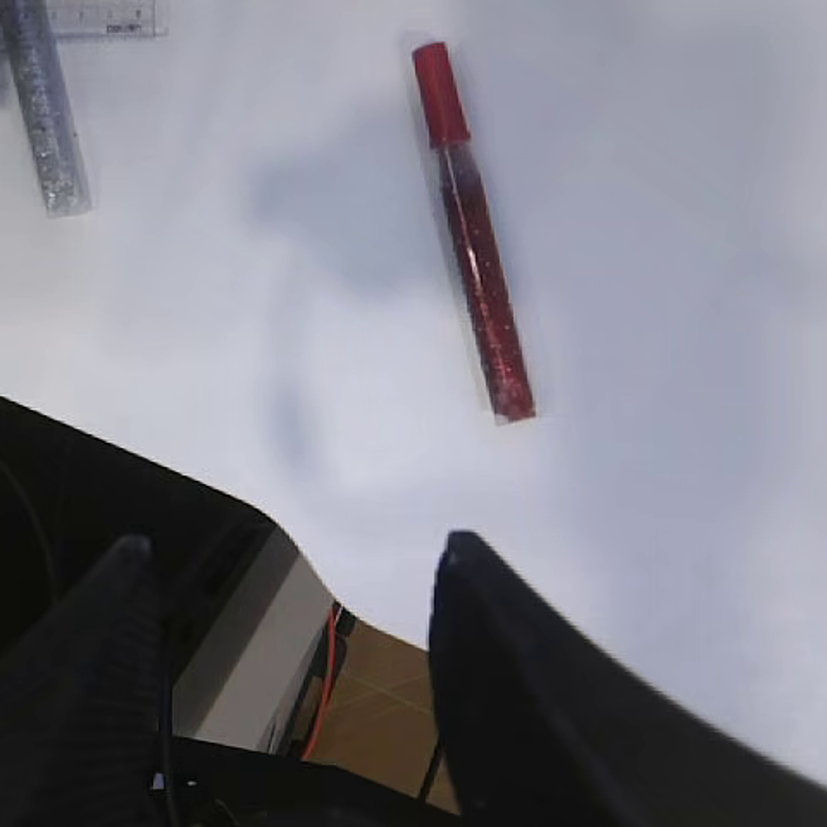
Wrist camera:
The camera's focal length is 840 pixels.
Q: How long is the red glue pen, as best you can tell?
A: Around 12.9 cm
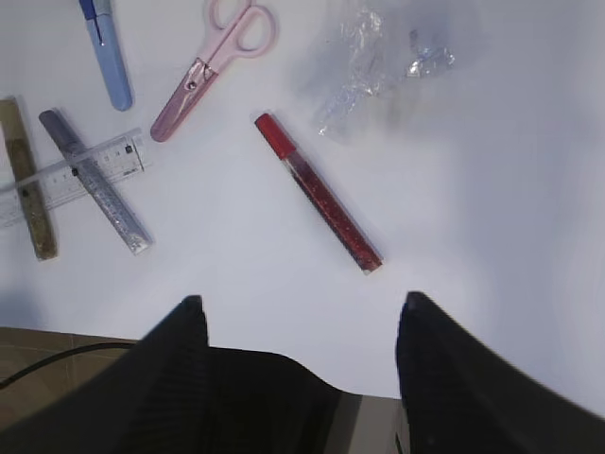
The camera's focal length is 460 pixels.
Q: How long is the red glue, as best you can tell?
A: Around 13.1 cm
